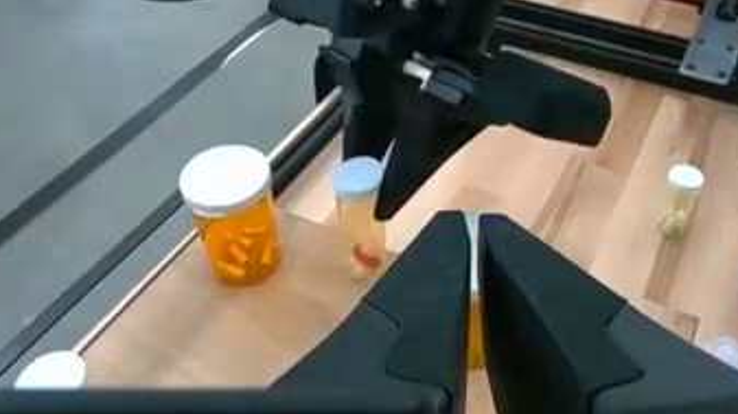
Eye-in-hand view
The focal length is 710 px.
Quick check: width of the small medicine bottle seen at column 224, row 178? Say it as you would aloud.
four centimetres
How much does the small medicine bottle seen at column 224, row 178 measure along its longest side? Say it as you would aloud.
eight centimetres
